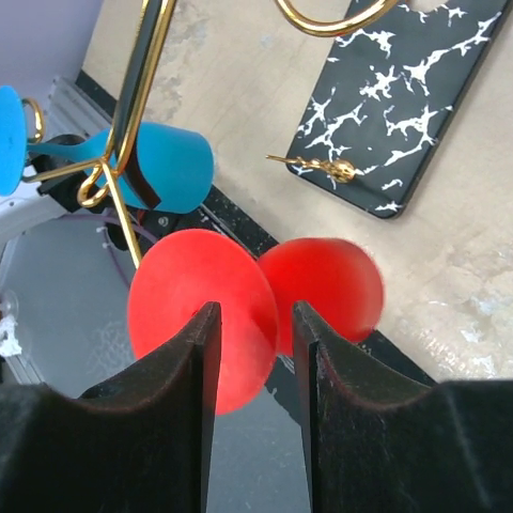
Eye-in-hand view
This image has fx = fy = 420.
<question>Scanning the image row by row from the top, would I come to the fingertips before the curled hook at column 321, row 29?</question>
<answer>no</answer>
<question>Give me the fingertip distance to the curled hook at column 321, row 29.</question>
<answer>0.097 m</answer>
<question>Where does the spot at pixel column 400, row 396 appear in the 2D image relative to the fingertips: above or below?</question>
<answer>below</answer>
